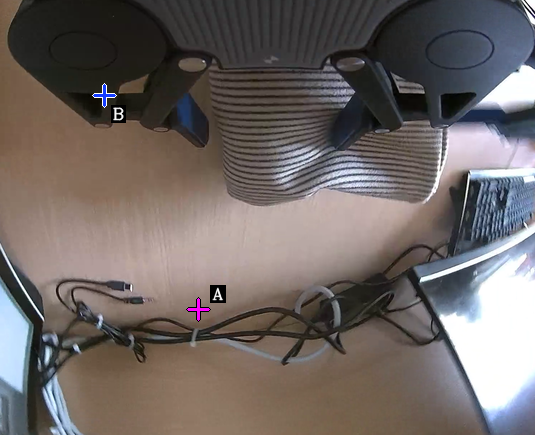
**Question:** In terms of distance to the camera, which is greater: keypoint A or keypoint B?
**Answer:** keypoint A

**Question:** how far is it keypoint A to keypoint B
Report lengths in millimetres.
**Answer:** 272

